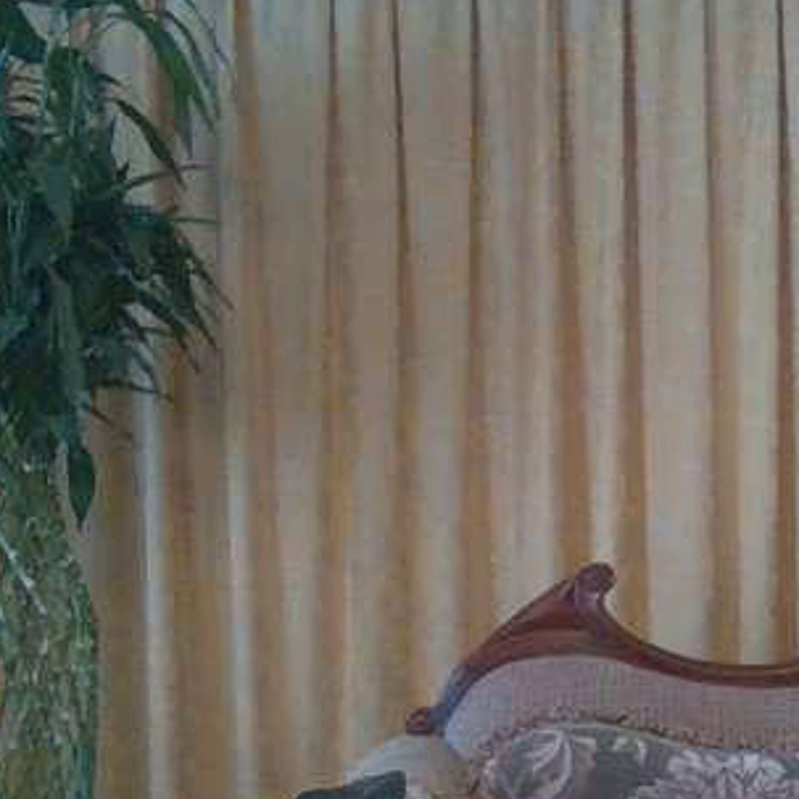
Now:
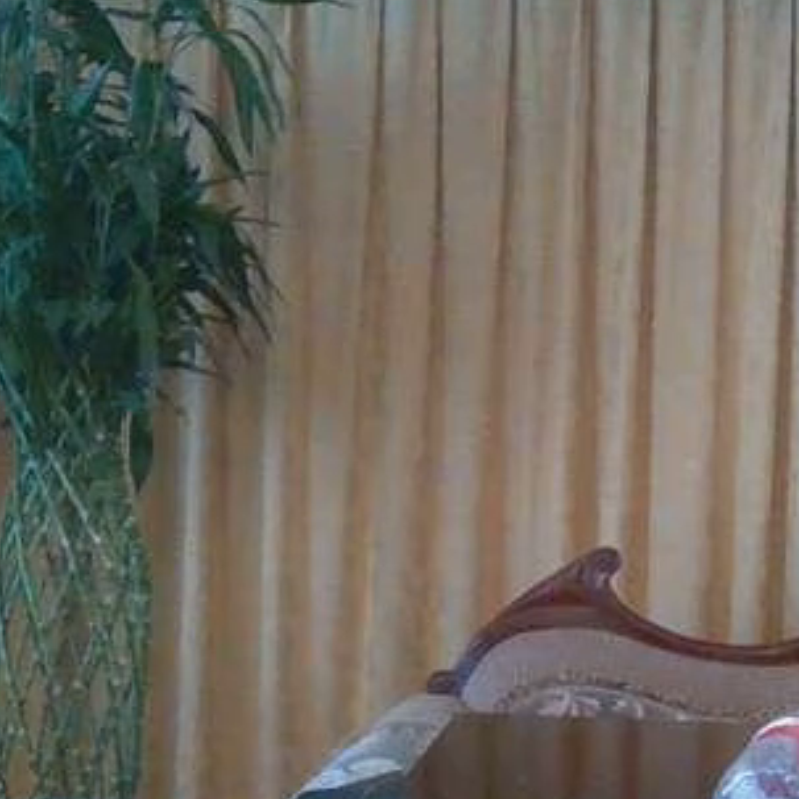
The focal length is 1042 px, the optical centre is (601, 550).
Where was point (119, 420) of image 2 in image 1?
[52, 448]
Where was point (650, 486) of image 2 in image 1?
[645, 491]
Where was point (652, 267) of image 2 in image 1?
[637, 253]
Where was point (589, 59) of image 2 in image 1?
[558, 30]
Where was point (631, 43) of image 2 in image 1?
[603, 10]
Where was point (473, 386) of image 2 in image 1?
[449, 391]
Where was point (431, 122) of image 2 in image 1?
[389, 107]
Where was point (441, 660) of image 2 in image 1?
[427, 694]
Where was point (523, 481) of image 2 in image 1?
[508, 492]
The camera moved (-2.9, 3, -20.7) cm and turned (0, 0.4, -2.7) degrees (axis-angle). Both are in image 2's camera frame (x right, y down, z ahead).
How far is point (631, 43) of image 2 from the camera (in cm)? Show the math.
In image 1: (603, 10)
Lens distortion: small
Corrected for the turn = (603, 10) rotated by (0, -0.4, 2.7) degrees = (621, 11)
Disparity in y = 11 - 43 = -32 px
Pixels from centre = 11 - 550 = -539 px
Depth = (focal length * move down - pixels from centre * move ahead) / disparity = (1042 * 3 - (-539) * (-20.7)) / (-32) = (3126 - 11157.3) / (-32) = -8031.3 / (-32) = 251.0 cm
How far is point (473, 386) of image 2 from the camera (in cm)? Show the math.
In image 1: (449, 391)
Lens distortion: small
Corrected for the turn = (449, 391) rotated by (0, -0.4, 2.7) degrees = (449, 384)
Disparity in x = 449 - 473 = -24 px
Pixels from centre = 449 - 601 = -152 px
Depth = (focal length * move right - pixels from centre * move ahead) / disparity = (1042 * (-2.9) - (-152) * (-20.7)) / (-24) = (-3021.8 - 3146.4) / (-24) = -6168.2 / (-24) = 257.0 cm
